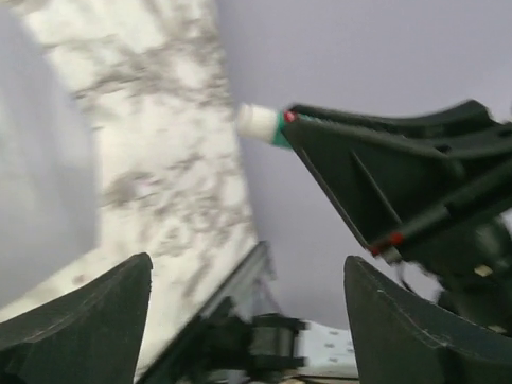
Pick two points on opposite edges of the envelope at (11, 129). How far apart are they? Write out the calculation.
True span ≈ 23.7 cm
Opposite edges: (11, 14), (11, 301)
Apparent span = 301 - 14 = 287 px
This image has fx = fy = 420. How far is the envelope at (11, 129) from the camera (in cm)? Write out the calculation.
Distance from the camera = focal length × true span / apparent span = 420 × 23.7 / 287 = 34.7 cm
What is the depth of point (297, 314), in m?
0.917
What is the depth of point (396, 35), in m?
0.681
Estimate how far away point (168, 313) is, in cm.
53.4
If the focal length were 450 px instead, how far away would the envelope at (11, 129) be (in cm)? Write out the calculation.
Distance from the camera = focal length × true span / apparent span = 450 × 23.7 / 287 = 37.2 cm
